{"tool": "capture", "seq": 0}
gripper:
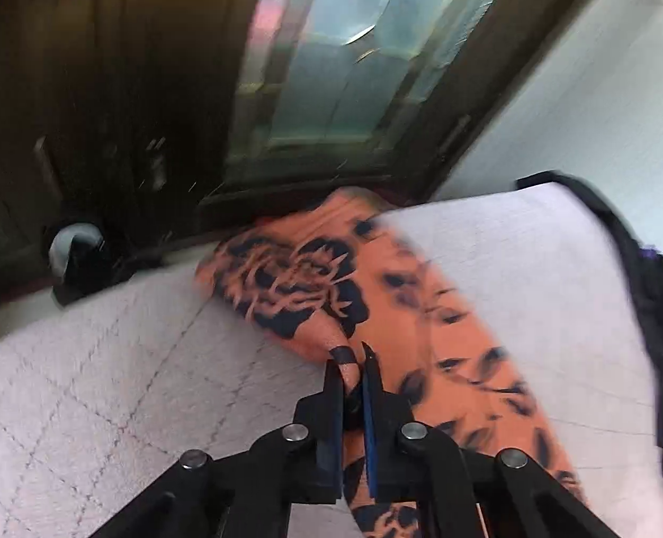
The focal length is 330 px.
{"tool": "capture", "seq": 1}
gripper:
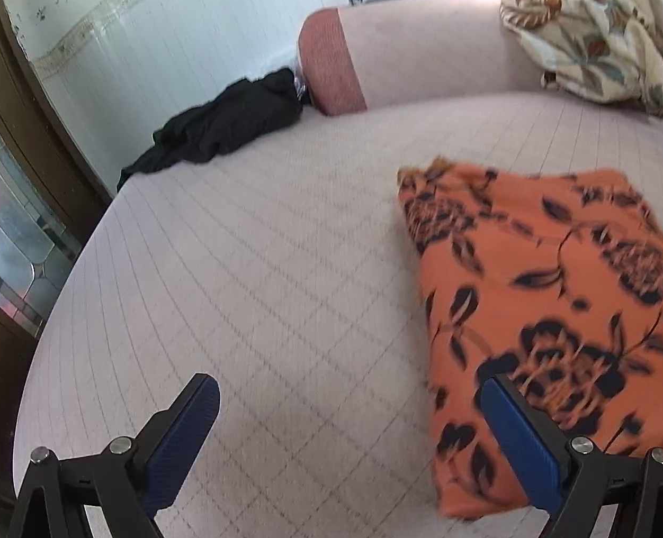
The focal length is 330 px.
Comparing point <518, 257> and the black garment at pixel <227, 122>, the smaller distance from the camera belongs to point <518, 257>.
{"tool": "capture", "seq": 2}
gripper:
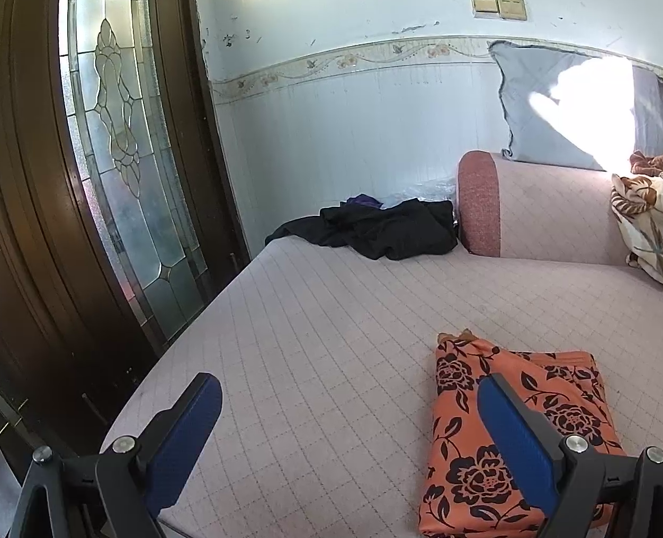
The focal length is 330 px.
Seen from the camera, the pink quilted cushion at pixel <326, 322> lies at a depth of 55 cm.
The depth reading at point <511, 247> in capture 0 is 23 cm.
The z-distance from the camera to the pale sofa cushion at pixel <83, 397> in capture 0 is 10 cm.
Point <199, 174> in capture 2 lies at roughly 101 cm from the camera.
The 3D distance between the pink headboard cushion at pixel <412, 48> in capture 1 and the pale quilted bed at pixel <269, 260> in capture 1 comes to 47 cm.
